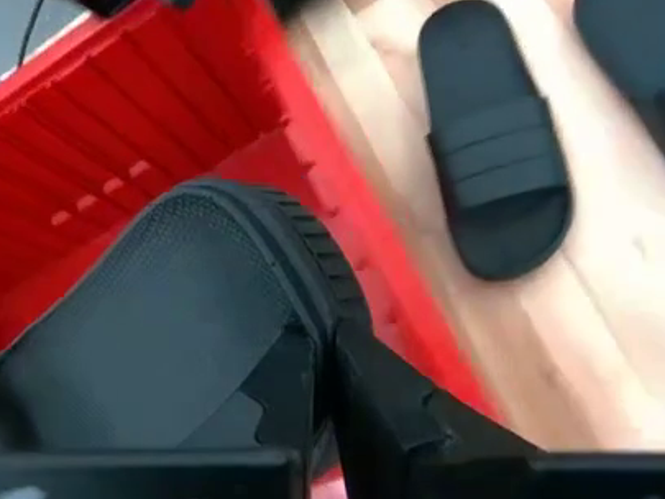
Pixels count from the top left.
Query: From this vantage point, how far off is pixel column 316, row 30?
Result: I'd say 0.566 m.
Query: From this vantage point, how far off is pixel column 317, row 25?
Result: I'd say 0.566 m.
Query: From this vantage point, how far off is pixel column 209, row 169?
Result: I'd say 0.554 m.
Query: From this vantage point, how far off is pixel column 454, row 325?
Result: I'd say 0.445 m.
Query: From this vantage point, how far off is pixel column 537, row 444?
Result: I'd say 0.406 m.
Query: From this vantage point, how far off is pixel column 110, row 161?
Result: I'd say 0.479 m.
